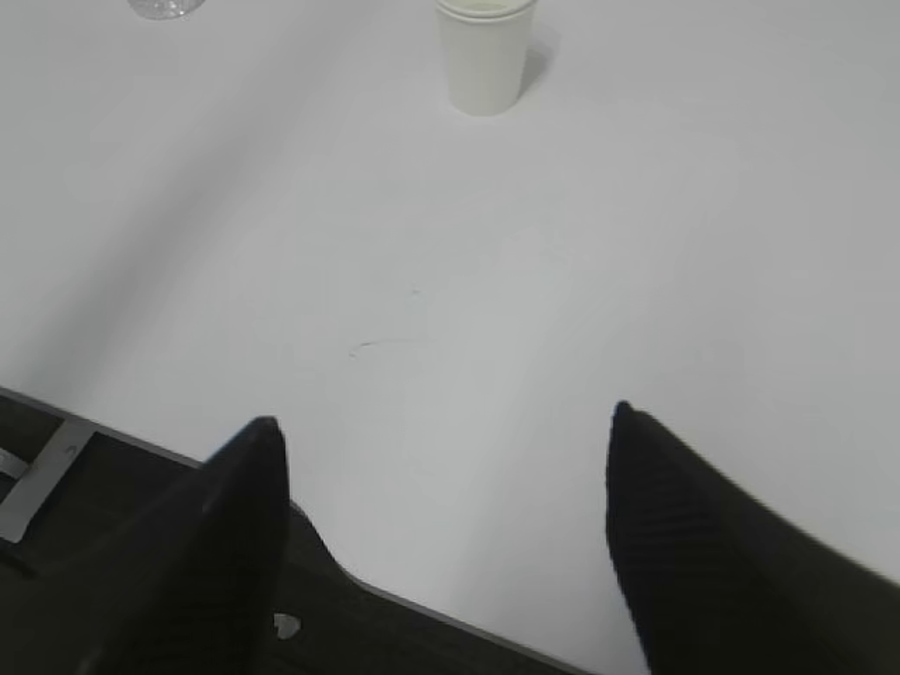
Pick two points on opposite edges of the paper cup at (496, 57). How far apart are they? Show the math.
True size ≈ 5.8 cm
Endpoints: (445, 57), (525, 57)
Size in the image = 525 - 445 = 80 px
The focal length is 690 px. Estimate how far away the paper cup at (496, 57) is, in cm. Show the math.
Distance = focal length × true size / size in the image = 690 × 5.8 / 80 = 50.0 cm
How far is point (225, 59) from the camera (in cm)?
55.9
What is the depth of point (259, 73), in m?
0.547
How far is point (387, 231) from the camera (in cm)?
45.2
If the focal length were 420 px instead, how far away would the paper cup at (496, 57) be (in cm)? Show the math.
Distance = focal length × true size / size in the image = 420 × 5.8 / 80 = 30.4 cm
